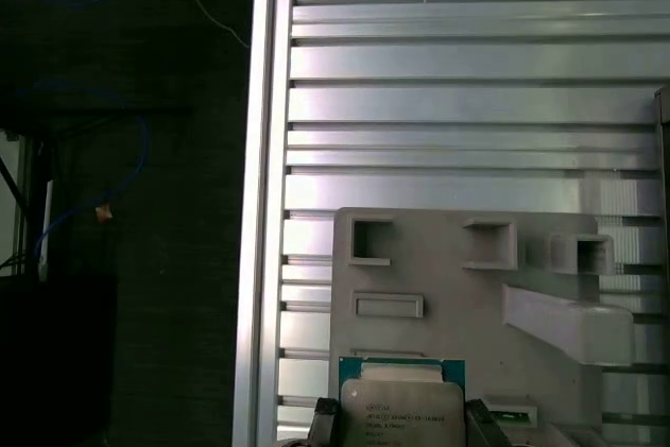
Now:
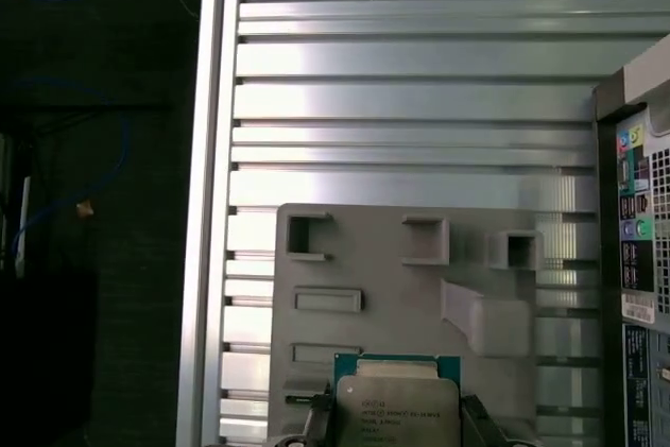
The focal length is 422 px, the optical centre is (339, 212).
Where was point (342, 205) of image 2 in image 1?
[401, 209]
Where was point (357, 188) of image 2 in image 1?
[416, 192]
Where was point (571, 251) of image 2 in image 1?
[634, 255]
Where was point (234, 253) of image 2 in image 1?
[288, 257]
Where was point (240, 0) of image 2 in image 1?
[293, 3]
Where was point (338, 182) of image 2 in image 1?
[396, 186]
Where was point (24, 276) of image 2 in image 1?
[47, 280]
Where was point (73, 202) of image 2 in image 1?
[93, 205]
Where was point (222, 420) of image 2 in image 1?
[279, 428]
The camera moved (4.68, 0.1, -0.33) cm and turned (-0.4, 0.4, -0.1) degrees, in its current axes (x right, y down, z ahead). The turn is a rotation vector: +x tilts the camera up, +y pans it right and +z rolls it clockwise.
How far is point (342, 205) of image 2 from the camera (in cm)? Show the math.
Same point in image 1: (401, 209)
Lens distortion: small
With the camera's turn undone = (401, 209) rotated by (0.4, -0.4, 0.1) degrees = (398, 206)
Parallax in x = 398 − 342 = 56 px
Pixels from centre = 398 − 339 = 59 px
Depth = (focal length × move right − pixels from centre × move ahead) / parallax = (422 × 4.68 − 59 × (-0.33)) / 56 = (1974.96 − (-19.47)) / 56 = 1994.43 / 56 = 35.6 cm
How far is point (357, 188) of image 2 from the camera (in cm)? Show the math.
Same point in image 1: (416, 192)
Lens distortion: small
With the camera's turn undone = (416, 192) rotated by (0.4, -0.4, 0.1) degrees = (413, 189)
Parallax in x = 413 − 357 = 56 px
Pixels from centre = 413 − 339 = 74 px
Depth = (focal length × move right − pixels from centre × move ahead) / parallax = (422 × 4.68 − 74 × (-0.33)) / 56 = (1974.96 − (-24.42)) / 56 = 1999.38 / 56 = 35.7 cm
